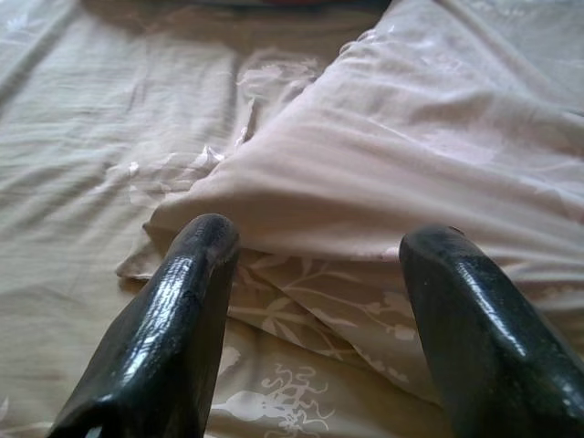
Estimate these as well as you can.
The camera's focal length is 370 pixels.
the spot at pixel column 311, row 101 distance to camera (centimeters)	33
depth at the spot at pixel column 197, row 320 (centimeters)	6
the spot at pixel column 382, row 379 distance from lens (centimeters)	27
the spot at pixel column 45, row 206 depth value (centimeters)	35
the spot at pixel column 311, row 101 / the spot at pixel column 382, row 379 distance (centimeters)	24
